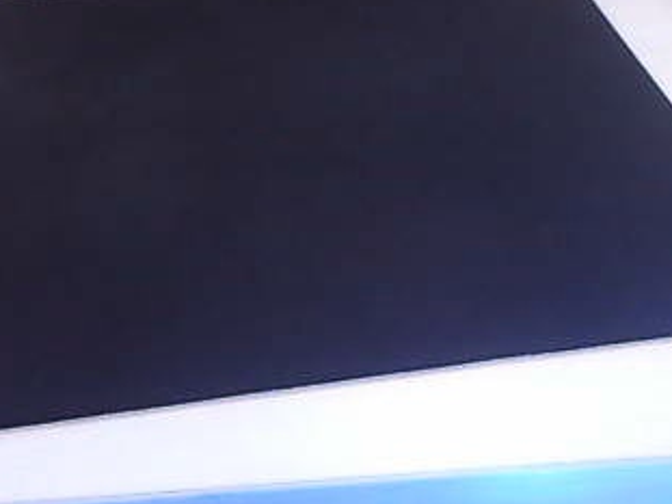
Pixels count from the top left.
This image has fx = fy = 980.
**Question:** Can you tell how far point <428, 459> is from the camera?
**Answer:** 25.8 cm from the camera.

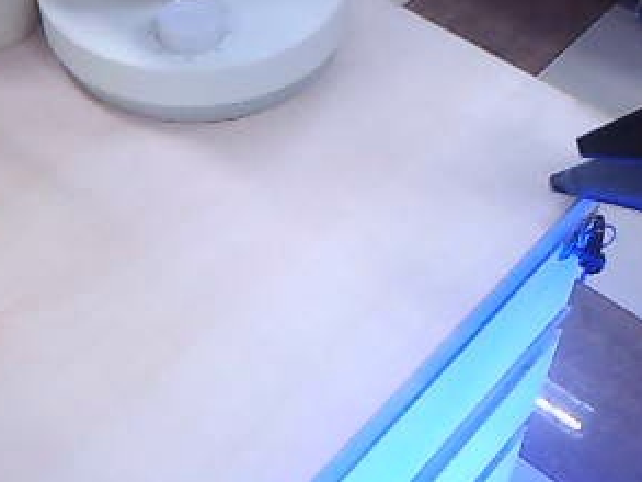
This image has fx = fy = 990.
**Question:** Can you tell how far point <77, 456> is from the camera?
**Answer:** 48.8 cm from the camera.

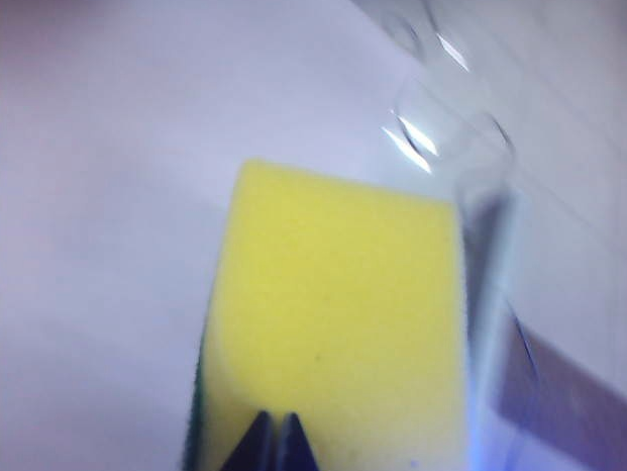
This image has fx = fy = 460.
**Question:** Can you tell how far point <236, 309> is from the camera?
**Answer:** 10.7 cm from the camera.

